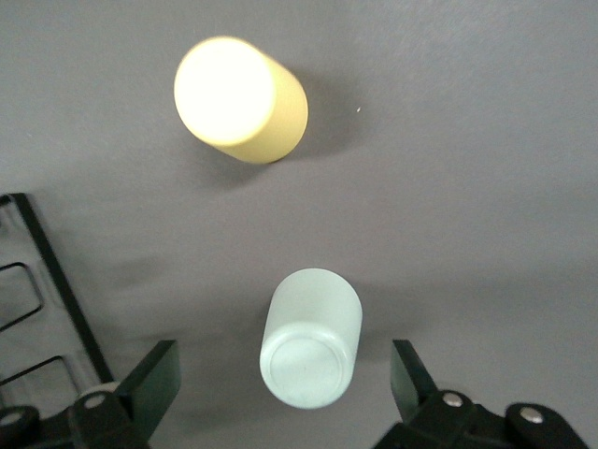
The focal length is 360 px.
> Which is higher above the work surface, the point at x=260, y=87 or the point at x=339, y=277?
point at x=260, y=87
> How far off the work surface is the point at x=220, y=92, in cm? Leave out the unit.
8.1
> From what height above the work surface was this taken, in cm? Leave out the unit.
27.7
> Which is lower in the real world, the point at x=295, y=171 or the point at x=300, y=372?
point at x=295, y=171
